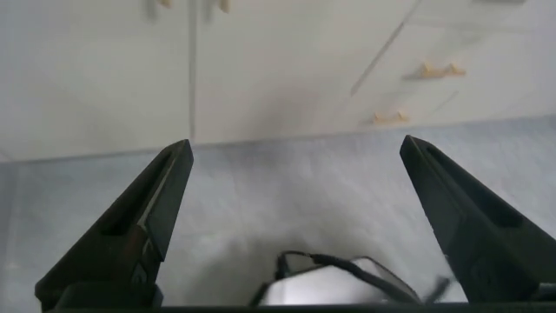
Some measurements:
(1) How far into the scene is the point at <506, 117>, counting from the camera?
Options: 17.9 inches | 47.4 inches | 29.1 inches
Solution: 47.4 inches
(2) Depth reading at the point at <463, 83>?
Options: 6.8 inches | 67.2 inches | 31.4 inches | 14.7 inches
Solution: 31.4 inches
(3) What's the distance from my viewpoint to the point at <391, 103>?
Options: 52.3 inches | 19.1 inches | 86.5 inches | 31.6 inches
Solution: 31.6 inches
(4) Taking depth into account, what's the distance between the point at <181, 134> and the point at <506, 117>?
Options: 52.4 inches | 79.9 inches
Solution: 52.4 inches
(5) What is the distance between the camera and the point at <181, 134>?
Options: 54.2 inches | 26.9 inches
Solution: 26.9 inches
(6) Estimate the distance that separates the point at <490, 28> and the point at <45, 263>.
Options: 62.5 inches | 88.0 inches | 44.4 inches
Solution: 44.4 inches
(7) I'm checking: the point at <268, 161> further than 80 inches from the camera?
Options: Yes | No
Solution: No
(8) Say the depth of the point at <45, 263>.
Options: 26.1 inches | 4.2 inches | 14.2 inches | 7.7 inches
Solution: 26.1 inches
